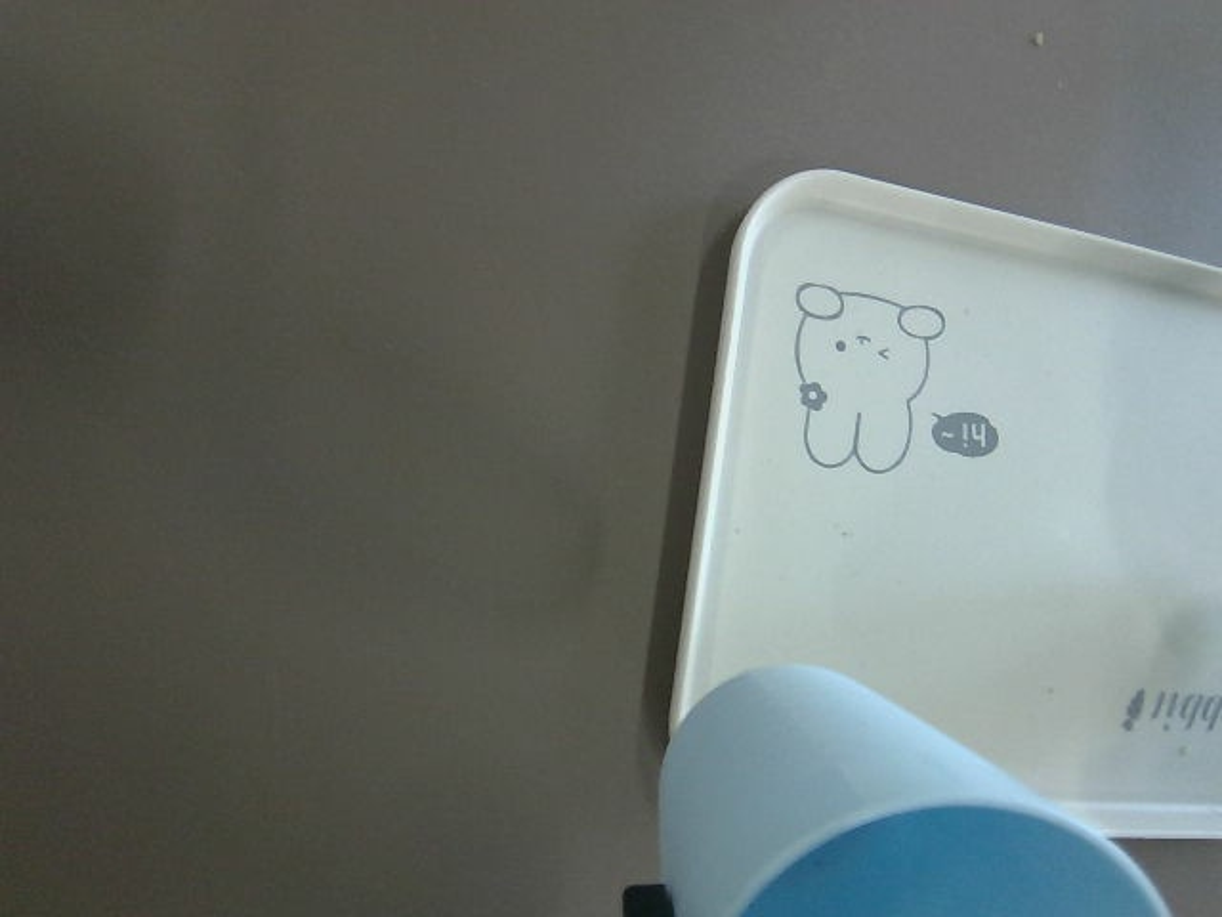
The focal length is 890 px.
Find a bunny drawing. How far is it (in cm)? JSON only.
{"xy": [860, 373], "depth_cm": 31.5}
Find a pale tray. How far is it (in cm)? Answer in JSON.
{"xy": [709, 575], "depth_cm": 29.7}
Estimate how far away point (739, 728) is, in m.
0.197
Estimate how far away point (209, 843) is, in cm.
25.5
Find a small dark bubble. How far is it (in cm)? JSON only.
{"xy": [967, 436], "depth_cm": 32.7}
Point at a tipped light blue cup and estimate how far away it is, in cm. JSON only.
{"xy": [860, 805], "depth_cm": 16.0}
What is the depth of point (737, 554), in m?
0.301
